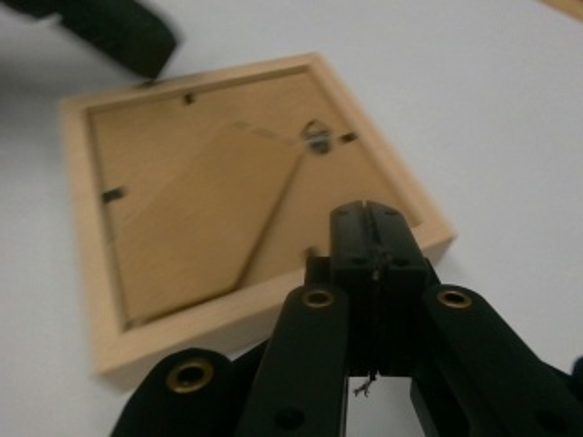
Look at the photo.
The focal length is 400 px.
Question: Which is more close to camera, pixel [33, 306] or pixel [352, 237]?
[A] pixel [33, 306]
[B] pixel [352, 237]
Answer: B

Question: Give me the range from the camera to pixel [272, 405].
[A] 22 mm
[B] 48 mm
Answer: B

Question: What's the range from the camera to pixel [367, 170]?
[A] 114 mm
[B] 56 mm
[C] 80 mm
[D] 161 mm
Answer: D

